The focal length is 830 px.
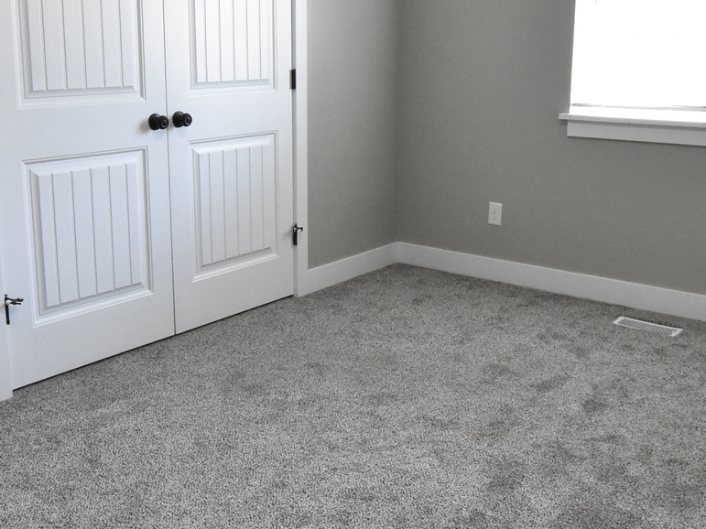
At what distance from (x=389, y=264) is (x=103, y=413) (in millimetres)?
2317

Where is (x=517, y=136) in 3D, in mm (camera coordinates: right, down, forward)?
(873, -688, 4368)

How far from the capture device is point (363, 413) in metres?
2.97

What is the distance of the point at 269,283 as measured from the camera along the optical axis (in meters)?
4.14

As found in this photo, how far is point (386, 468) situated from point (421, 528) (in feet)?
1.10

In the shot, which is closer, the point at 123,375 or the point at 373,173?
the point at 123,375

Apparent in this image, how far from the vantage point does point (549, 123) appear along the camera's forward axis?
4258mm

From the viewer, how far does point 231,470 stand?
2.56m

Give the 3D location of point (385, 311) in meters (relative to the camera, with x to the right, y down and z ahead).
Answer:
(0.16, 0.22, 4.08)

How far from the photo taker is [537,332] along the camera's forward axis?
12.4 ft

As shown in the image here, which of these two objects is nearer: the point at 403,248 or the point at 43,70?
the point at 43,70

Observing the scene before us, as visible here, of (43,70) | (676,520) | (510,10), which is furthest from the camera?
(510,10)

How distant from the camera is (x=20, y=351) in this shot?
3.08 metres

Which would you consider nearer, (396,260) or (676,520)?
(676,520)

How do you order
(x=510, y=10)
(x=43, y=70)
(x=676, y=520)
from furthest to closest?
(x=510, y=10) → (x=43, y=70) → (x=676, y=520)

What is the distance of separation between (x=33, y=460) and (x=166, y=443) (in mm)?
409

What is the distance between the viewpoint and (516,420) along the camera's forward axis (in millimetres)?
2927

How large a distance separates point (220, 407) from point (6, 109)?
1307 millimetres

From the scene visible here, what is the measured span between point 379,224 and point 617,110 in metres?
1.48

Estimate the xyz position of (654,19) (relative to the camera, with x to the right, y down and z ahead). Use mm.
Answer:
(1421, -1165, 3862)

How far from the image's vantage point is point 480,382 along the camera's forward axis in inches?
128

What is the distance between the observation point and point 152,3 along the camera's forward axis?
326 cm

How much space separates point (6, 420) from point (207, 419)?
695 mm
